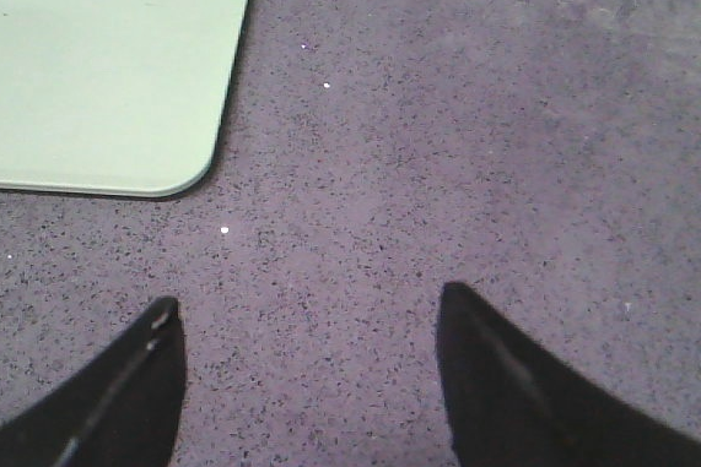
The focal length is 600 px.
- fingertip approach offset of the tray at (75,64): 35.3 centimetres
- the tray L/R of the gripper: left
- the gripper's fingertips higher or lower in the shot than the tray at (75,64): lower
